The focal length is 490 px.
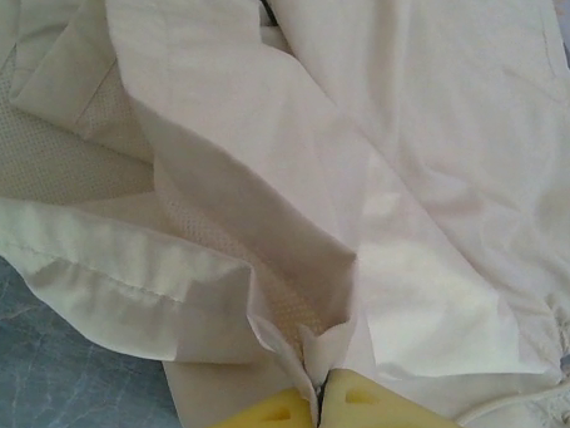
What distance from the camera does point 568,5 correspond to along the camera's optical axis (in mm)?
453

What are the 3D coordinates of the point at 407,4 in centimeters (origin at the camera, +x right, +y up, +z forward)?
(7.2, 12.3, 28.7)

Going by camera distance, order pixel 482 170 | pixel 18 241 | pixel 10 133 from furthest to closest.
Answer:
1. pixel 482 170
2. pixel 10 133
3. pixel 18 241

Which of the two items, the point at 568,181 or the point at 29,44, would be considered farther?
the point at 568,181

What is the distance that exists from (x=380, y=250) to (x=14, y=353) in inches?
6.60

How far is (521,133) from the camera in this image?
37.1 cm

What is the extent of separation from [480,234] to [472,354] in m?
0.091

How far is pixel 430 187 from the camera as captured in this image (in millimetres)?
310

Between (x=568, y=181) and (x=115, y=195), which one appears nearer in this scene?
(x=115, y=195)

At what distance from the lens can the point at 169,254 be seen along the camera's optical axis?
15.8cm

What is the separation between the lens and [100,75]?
0.650 feet

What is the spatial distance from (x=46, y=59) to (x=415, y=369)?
0.241 meters

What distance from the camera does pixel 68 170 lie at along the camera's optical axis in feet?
0.670

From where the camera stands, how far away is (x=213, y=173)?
16.9cm

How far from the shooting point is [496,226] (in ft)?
1.132

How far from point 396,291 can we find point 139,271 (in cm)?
14.4

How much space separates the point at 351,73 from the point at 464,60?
0.119m

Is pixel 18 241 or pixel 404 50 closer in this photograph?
pixel 18 241

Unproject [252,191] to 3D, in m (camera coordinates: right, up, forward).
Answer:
(-0.011, 0.007, 0.165)

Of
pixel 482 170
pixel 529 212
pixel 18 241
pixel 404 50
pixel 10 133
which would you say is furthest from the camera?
pixel 529 212

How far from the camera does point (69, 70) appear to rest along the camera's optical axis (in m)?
0.197

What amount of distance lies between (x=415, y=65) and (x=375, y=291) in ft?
0.502

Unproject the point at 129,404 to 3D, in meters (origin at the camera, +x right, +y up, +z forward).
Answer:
(-0.069, -0.085, 0.222)
